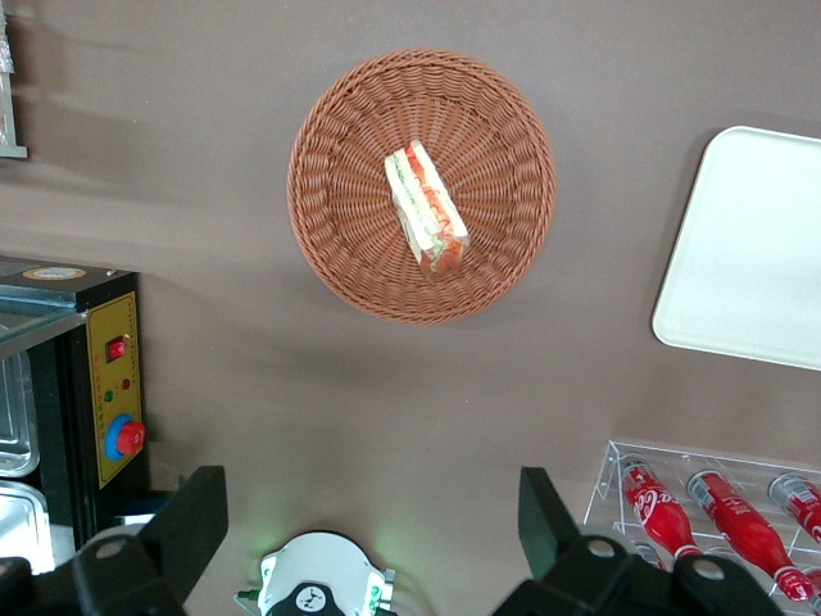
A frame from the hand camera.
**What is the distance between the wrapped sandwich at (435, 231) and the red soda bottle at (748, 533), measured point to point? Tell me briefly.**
~51.1 cm

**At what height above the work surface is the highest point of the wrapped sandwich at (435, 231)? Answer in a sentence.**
Its top is 13.4 cm up.

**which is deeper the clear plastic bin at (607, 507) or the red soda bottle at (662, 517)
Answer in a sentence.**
It's the clear plastic bin.

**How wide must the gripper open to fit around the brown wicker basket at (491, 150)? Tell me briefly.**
Around 28.6 cm across.

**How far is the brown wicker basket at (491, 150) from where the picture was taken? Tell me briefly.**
Around 56.9 cm.

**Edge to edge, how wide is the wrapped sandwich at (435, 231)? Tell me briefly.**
The wrapped sandwich at (435, 231): about 5.6 cm.

